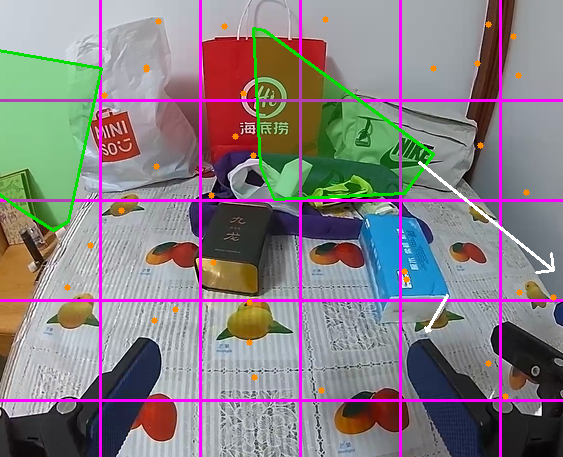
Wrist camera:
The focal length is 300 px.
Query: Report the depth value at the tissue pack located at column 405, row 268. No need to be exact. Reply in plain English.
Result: Roughly 349mm from the viewpoint.
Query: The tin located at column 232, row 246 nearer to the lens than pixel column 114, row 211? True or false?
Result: true
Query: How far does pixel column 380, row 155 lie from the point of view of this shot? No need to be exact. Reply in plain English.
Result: Roughly 599mm from the viewpoint.
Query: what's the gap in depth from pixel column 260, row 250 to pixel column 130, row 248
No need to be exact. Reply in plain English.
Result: The gap is 73mm.
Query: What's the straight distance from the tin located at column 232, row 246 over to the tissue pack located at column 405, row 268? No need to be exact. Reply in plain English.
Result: Roughly 212mm.
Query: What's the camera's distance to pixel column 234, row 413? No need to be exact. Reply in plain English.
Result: The camera is 258mm from pixel column 234, row 413.
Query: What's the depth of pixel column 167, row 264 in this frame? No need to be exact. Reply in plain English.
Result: About 412mm from the camera.
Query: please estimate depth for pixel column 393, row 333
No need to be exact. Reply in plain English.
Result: 340mm.
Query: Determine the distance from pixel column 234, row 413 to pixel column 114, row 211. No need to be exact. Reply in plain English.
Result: I get 417mm.
